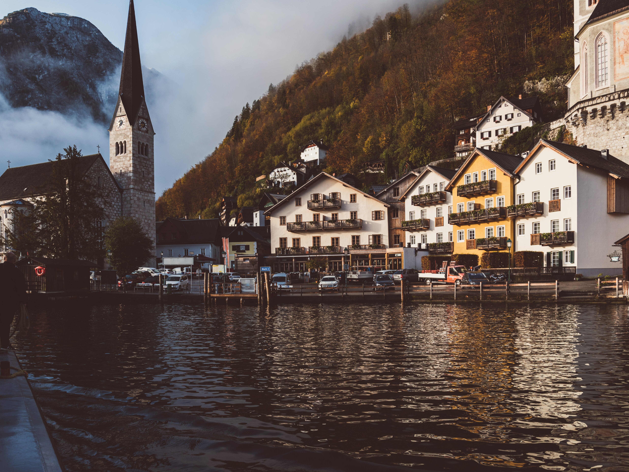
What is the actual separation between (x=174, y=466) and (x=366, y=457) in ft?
10.3

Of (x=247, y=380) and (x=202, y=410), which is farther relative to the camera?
(x=247, y=380)

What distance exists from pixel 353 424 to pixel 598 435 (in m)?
4.49

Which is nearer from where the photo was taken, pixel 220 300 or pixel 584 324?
pixel 584 324

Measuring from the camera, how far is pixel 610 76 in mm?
61032

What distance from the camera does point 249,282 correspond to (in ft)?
149

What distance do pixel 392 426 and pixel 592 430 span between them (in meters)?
3.73

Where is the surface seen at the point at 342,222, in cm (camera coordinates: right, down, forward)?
(375, -174, 7130)

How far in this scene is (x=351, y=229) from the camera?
71.7m

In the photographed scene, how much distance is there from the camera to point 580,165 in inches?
1962

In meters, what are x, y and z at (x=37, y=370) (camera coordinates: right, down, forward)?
(-8.74, 4.24, 16.84)

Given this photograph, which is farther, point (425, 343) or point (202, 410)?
point (425, 343)

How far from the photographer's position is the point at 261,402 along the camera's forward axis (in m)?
12.6

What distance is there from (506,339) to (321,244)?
169 ft

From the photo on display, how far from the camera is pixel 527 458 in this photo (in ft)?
29.0

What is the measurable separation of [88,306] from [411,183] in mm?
41755

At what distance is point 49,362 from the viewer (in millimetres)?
18306

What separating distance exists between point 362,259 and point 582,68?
3553 cm

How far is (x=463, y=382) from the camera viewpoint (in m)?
14.2

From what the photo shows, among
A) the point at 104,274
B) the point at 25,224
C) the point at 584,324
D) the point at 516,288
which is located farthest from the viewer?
the point at 104,274

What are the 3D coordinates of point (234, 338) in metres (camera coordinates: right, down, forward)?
(-3.63, 4.62, 24.26)

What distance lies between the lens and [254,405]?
40.5 feet

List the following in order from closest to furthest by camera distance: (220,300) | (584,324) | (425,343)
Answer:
(425,343), (584,324), (220,300)
